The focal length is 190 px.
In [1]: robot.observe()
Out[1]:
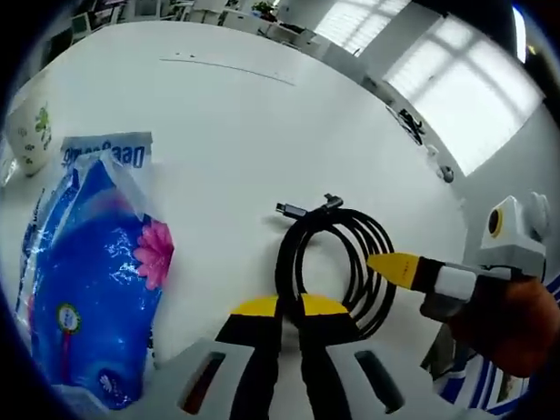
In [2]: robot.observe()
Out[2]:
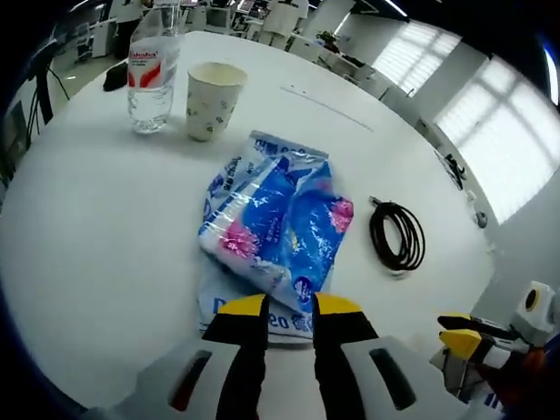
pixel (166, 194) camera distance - 0.157 meters
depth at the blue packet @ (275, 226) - 0.144 meters
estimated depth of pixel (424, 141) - 0.983 meters
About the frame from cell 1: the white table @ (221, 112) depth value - 0.203 meters
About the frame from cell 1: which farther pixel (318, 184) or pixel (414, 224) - Pixel (414, 224)
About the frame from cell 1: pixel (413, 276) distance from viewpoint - 0.109 meters
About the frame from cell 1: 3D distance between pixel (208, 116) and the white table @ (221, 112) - 0.021 meters
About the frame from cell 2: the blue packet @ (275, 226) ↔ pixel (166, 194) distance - 0.106 meters
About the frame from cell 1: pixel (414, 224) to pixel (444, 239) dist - 0.214 meters
